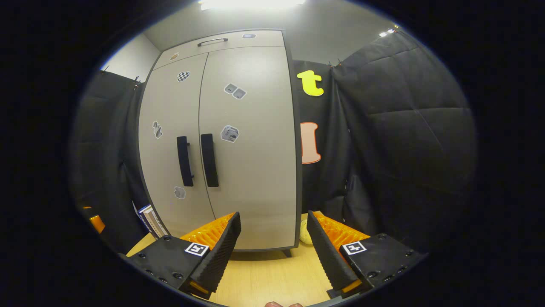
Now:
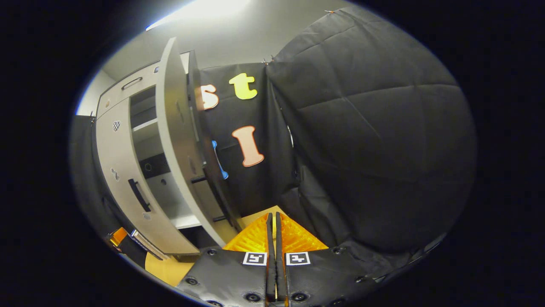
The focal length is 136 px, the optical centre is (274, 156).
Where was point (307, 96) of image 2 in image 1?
[378, 103]
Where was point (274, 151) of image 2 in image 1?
[330, 154]
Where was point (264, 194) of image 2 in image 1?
[309, 197]
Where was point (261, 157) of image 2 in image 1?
[318, 156]
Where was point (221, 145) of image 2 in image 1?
hidden
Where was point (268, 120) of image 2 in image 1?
[330, 121]
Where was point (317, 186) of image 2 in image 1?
[364, 197]
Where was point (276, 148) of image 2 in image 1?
[333, 151]
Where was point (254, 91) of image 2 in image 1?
[321, 90]
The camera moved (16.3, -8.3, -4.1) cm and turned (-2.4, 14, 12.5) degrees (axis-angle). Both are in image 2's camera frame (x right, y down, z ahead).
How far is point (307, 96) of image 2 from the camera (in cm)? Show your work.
In image 1: (378, 103)
Lens distortion: too large to triangulate
Depth by eye ≈ 68.4 cm
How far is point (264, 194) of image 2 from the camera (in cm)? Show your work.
In image 1: (309, 197)
Lens distortion: too large to triangulate
Depth by eye ≈ 104.7 cm
